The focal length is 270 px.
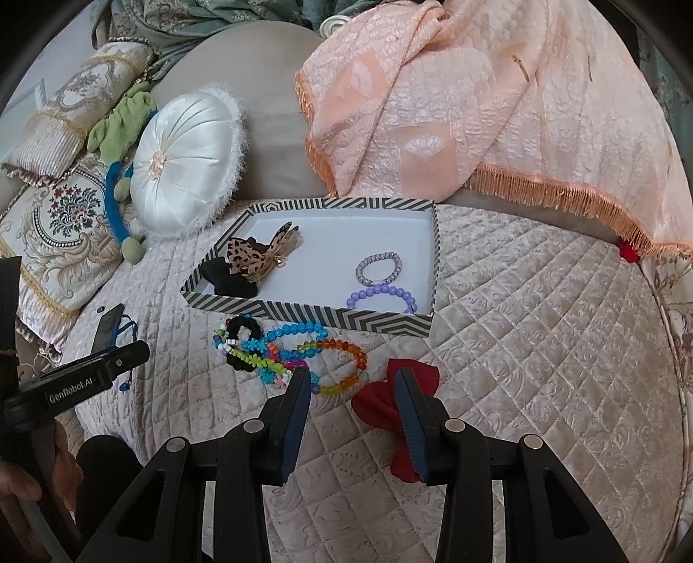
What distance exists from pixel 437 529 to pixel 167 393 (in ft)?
1.004

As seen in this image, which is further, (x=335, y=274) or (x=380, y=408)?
(x=335, y=274)

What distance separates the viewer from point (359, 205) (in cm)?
40.7

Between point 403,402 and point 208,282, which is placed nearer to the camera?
point 403,402

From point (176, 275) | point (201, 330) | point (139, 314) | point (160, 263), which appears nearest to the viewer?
point (201, 330)

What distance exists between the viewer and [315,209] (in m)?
0.431

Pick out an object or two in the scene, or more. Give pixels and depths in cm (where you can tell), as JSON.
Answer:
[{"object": "striped tray", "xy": [312, 315], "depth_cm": 27.4}, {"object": "red bow", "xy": [381, 403], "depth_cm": 19.3}, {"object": "black scrunchie", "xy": [225, 277], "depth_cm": 30.8}, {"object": "peach fringed blanket", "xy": [477, 100], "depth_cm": 28.4}, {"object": "white round cushion", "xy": [186, 160], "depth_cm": 41.2}, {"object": "purple bead bracelet", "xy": [381, 299]}]

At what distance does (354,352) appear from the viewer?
0.259 m

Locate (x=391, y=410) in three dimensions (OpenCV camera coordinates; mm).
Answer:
(32, 78, 190)

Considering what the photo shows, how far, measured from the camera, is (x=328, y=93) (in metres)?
0.366

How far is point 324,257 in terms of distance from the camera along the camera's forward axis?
0.364m

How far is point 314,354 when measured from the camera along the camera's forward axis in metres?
0.265

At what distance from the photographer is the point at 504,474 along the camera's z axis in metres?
0.061

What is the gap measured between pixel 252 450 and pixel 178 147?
611 millimetres

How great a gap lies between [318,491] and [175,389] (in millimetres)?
200

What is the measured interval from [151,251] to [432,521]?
2.354 ft

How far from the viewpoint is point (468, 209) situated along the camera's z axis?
41.8 centimetres

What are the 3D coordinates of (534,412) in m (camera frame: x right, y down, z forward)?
(0.169, 0.096, 0.186)
